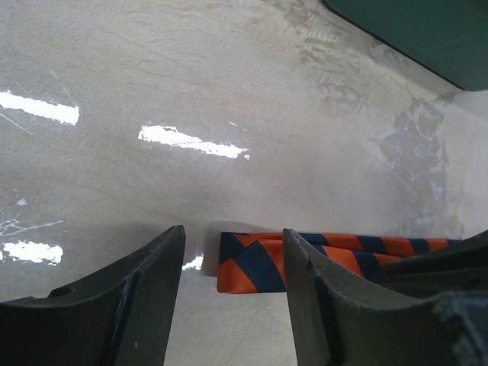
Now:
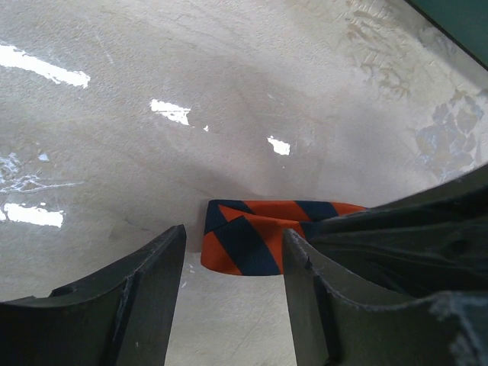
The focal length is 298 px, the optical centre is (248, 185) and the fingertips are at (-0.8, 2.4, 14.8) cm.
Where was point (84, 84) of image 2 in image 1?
[55, 132]
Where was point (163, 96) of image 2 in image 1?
[130, 135]
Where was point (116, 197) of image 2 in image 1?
[93, 232]
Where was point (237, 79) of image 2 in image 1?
[199, 112]
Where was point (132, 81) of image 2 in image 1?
[100, 124]
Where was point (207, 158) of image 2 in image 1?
[177, 187]
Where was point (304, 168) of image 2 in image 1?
[273, 185]
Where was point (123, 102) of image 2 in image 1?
[93, 144]
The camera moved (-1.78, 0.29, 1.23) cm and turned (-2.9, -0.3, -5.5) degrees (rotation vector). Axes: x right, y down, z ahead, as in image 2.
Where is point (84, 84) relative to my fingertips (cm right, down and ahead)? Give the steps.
In image 1: (55, 132)
Lens distortion: small
With the camera's turn undone = (55, 132) rotated by (2.9, 0.3, 5.5) degrees = (62, 98)
Parallax in x = 62 − 84 = -22 px
Pixels from centre = 62 − 248 = -186 px
Depth = (focal length × move right − pixels from centre × move ahead) ÷ parallax = (298 × (-1.78) − (-186) × 1.23) ÷ (-22) = (-530.44 − (-228.78)) ÷ (-22) = -301.66 ÷ (-22) = 13.7 cm
Right of the camera ≈ -7.7 cm
Down from the camera ≈ -4.7 cm
From the fingertips = (right, down, depth) − fingertips = (-7.7, -4.7, 13.7) − (-0.8, 2.4, 14.8) = (-6.9, -7.1, -1.1) cm
Is that point where the fingertips would close? no
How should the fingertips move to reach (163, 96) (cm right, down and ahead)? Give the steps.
In image 1: (130, 135)
Lens distortion: small
With the camera's turn undone = (130, 135) rotated by (2.9, 0.3, 5.5) degrees = (137, 108)
Parallax in x = 137 − 163 = -26 px
Pixels from centre = 137 − 248 = -111 px
Depth = (focal length × move right − pixels from centre × move ahead) ÷ parallax = (298 × (-1.78) − (-111) × 1.23) ÷ (-26) = (-530.44 − (-136.53)) ÷ (-26) = -393.91 ÷ (-26) = 15.2 cm
Right of the camera = (x − centre x) × depth ÷ focal length = (163 − 248) × 15.2 ÷ 298 = -4.3 cm
Down from the camera = (y − centre y) × depth ÷ focal length = (96 − 185) × 15.2 ÷ 298 = -4.5 cm
From the fingertips = (right, down, depth) − fingertips = (-4.3, -4.5, 15.2) − (-0.8, 2.4, 14.8) = (-3.5, -6.9, 0.4) cm
Is that point where the fingertips would close? no
